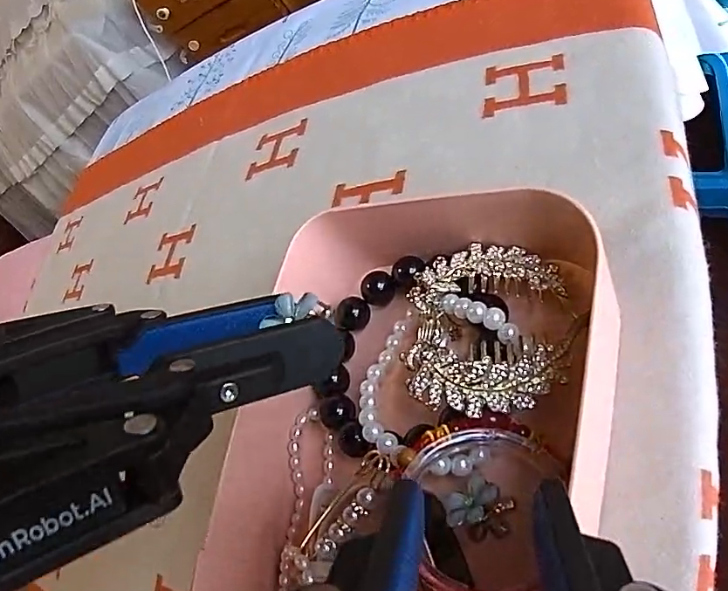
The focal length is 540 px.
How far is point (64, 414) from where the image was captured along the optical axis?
96mm

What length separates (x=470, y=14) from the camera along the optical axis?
0.325 metres

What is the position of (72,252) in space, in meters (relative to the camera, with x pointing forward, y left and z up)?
(0.525, 0.324, 0.054)

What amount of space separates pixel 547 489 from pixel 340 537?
95 millimetres

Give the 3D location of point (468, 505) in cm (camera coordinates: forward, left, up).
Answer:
(16.3, -3.3, -6.9)

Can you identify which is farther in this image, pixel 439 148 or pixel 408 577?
pixel 439 148

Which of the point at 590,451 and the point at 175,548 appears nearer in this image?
the point at 590,451

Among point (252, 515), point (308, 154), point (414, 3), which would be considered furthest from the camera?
point (414, 3)

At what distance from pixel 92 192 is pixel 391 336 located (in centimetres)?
51.4

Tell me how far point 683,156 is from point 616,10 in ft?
0.415

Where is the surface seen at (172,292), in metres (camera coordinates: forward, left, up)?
(0.354, 0.133, 0.004)

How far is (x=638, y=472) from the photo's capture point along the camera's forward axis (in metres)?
0.151

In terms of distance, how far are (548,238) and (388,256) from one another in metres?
0.073

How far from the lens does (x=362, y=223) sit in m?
0.220

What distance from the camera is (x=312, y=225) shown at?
0.225 m

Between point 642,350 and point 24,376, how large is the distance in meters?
0.204

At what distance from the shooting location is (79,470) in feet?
0.268

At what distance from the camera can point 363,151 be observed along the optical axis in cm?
30.6

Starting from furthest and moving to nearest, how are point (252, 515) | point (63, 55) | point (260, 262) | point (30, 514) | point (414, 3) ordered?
point (63, 55), point (414, 3), point (260, 262), point (252, 515), point (30, 514)

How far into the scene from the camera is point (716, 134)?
65.9 cm

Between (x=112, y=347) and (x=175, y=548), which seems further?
(x=175, y=548)

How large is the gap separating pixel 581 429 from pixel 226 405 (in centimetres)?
9.0

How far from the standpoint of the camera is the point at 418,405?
0.650ft
